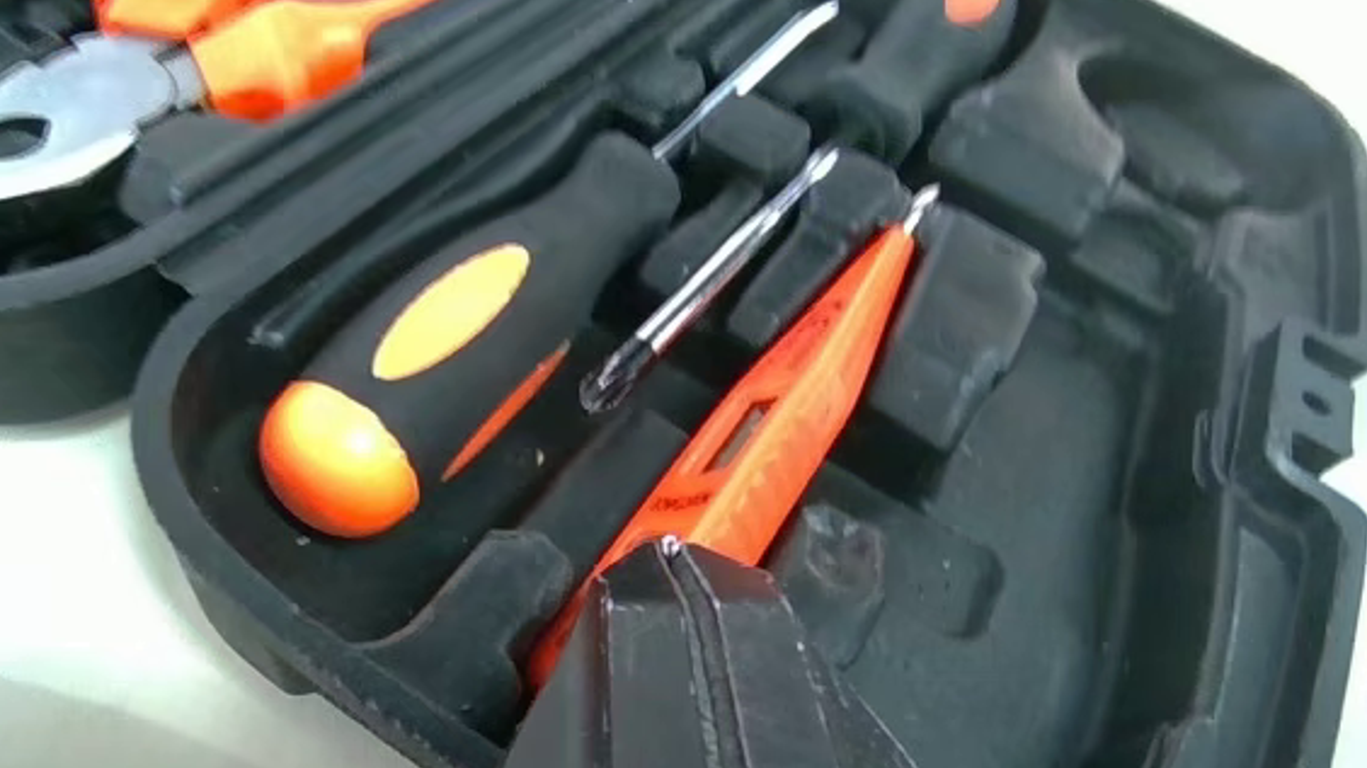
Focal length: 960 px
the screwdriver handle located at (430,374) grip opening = 0.8 inches
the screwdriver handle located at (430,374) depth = 4.2 inches
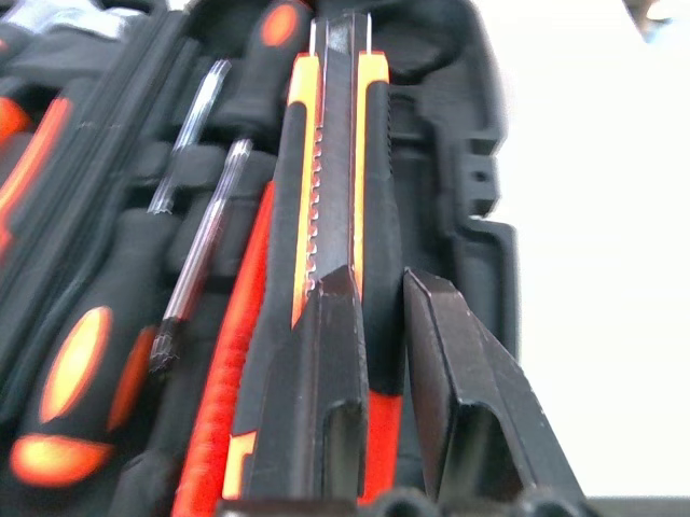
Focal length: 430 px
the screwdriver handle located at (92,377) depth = 4.5 inches
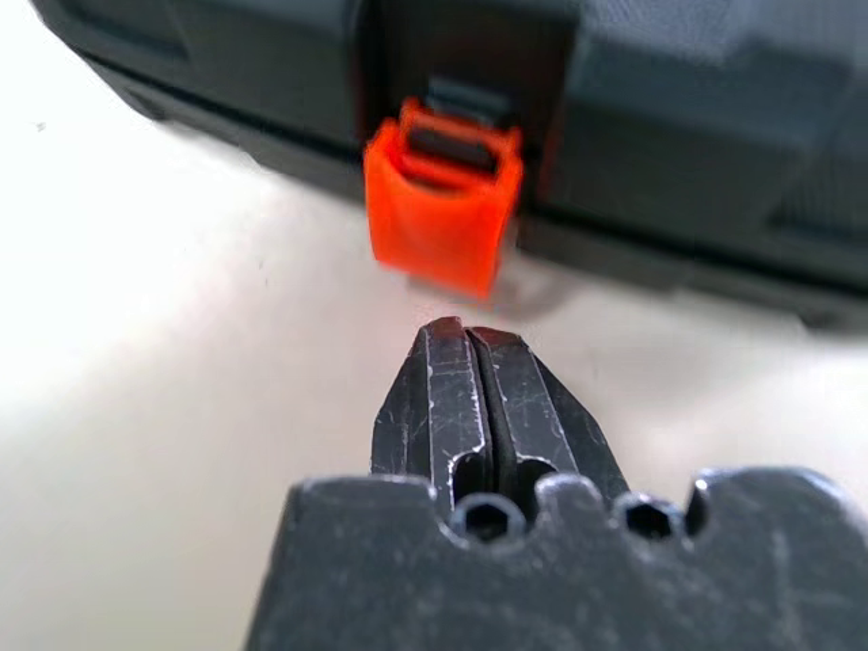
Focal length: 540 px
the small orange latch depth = 3.2 inches
